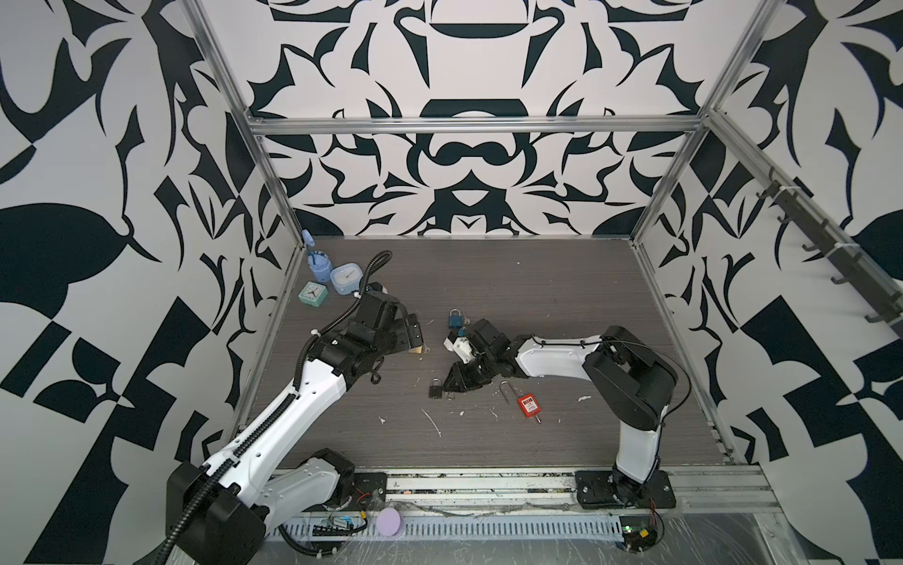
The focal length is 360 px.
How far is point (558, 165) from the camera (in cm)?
108.4
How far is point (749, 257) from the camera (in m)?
0.816
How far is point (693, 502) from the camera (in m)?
0.744
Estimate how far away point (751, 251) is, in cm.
82.0
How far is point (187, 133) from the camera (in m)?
0.764
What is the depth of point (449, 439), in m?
0.829
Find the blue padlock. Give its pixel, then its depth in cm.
(455, 322), 101.7 cm
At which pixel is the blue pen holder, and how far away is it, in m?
(320, 264), 1.061 m
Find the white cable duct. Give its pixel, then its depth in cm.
(282, 529), 70.6 cm
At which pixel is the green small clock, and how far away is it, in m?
(312, 293), 1.057 m
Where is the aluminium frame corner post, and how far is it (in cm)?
(197, 11), 75.1 cm
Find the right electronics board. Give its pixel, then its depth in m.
(639, 534), 0.714 m
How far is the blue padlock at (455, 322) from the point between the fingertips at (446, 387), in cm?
19.5
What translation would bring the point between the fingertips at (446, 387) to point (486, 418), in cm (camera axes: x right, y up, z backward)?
9.8, -6.6, 3.0
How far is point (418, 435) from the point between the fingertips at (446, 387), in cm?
12.7
